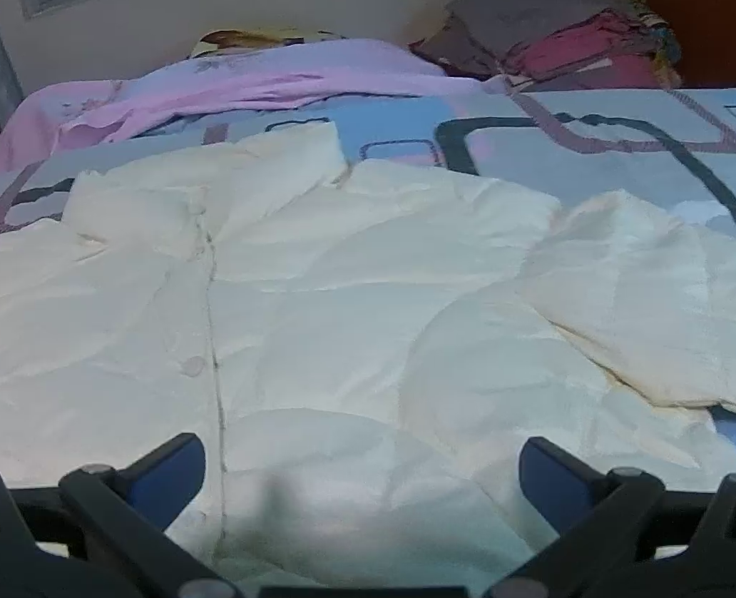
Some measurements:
Prompt: Depth to the surface at (449, 55), please. In inches, please. Round it.
Response: 56

Prompt: Is it more than 23 inches from the camera to the surface at (95, 23)? (yes/no)
Response: yes

Prompt: I need to know which of the surface at (254, 287) and the surface at (677, 411) is farther from the camera.
Response: surface at (254, 287)

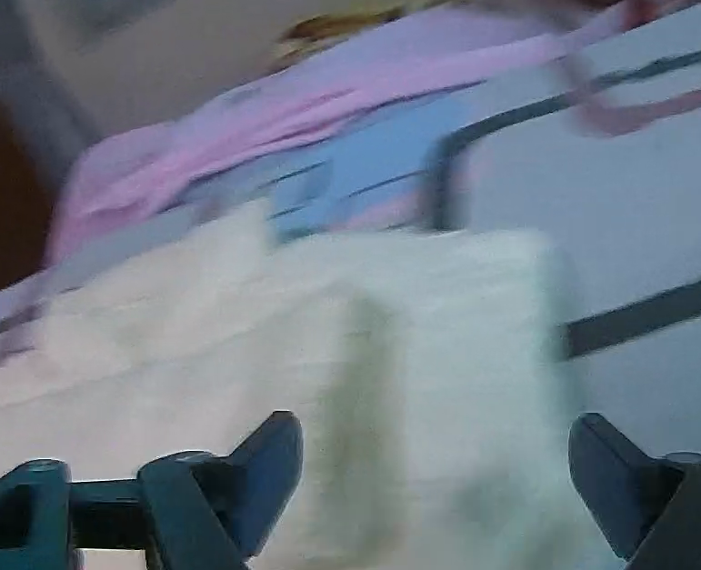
Prompt: Depth to the surface at (508, 404), please. In inches, please. Round it.
Response: 10

Prompt: Is it more than 20 inches from the camera to the surface at (385, 40)? (yes/no)
Response: yes

Prompt: I need to know which of the surface at (470, 23) and the surface at (335, 153) is farther from the camera.
Response: surface at (470, 23)

